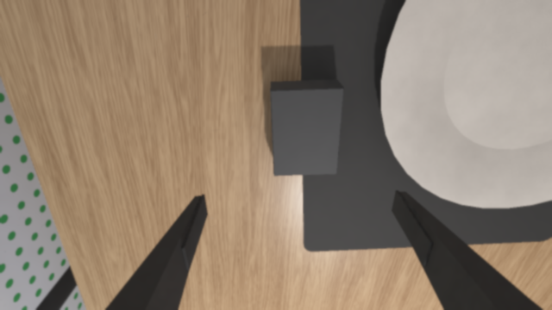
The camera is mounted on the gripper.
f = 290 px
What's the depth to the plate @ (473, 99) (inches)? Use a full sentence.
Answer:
The distance between the lens and the plate @ (473, 99) is 9.3 in.
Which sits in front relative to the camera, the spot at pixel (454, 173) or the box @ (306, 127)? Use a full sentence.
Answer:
Weighing the spot at pixel (454, 173) against the box @ (306, 127) for camera distance, the nearer is the box @ (306, 127).
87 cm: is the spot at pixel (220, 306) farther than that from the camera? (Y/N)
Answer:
N
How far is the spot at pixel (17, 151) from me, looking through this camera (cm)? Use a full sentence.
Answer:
In this image, the depth of the spot at pixel (17, 151) is roughly 34.5 cm.
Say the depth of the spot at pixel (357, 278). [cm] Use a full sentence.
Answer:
In camera coordinates, the spot at pixel (357, 278) has a depth of 34.2 cm.
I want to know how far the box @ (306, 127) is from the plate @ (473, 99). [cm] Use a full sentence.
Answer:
distance from the box @ (306, 127) to the plate @ (473, 99) is roughly 14.2 cm
